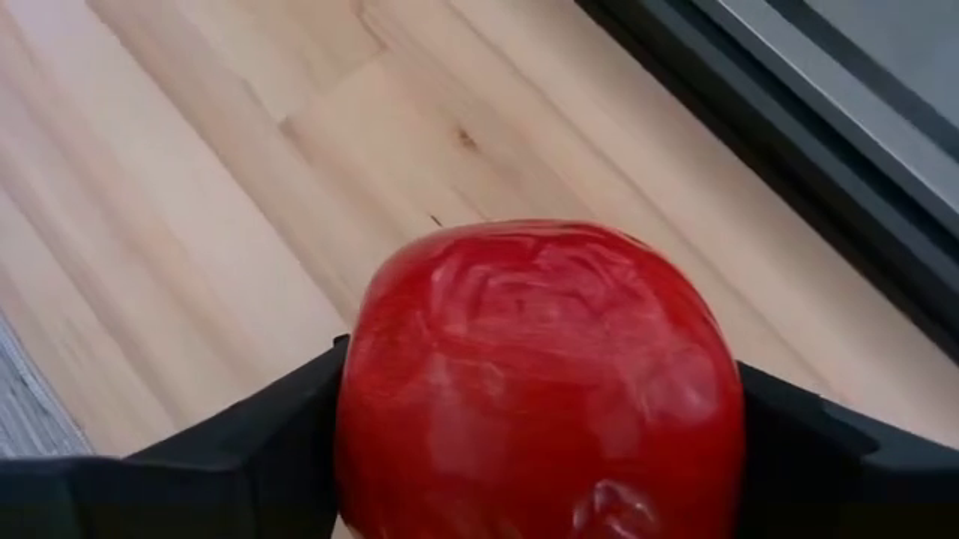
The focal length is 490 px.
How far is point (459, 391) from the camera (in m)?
0.070
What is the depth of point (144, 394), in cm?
13.9
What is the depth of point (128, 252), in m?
0.149
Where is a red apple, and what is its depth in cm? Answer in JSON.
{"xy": [541, 412], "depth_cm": 6.8}
